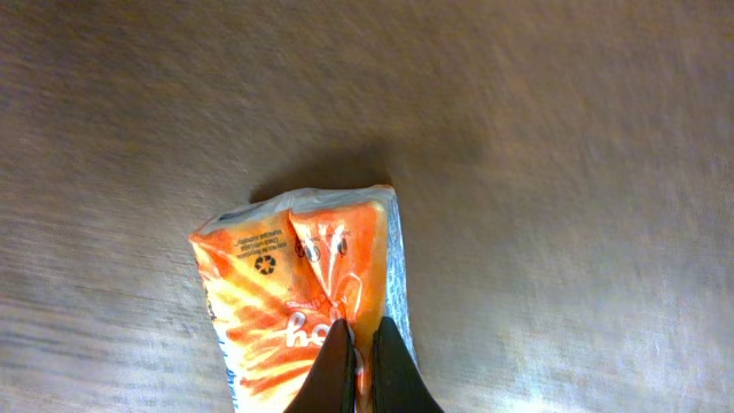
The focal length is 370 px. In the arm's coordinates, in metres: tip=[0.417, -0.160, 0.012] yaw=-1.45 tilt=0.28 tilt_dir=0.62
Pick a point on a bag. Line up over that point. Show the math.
Bag: pixel (302, 259)
Spot straight below the gripper: (374, 304)
Error right in the picture ≈ -0.016 m
Error up in the picture ≈ 0.021 m
Picture right, in the arm's axes = (cos(yaw), sin(yaw)) = (cos(-1.45), sin(-1.45)) = (0.121, -0.993)
Picture up, in the arm's axes = (-sin(yaw), cos(yaw)) = (0.993, 0.121)
Move = error right × picture right + error up × picture up = -0.016 × (0.121, -0.993) + 0.021 × (0.993, 0.121) = (0.019, 0.018) m
Goal = tip + move = (0.417, -0.160) + (0.019, 0.018) = (0.436, -0.142) m
Length of the move = √(0.019² + 0.018²) = 0.026 m
Already lined up (within 0.02 m)? 0.026 ≥ 0.02, so no
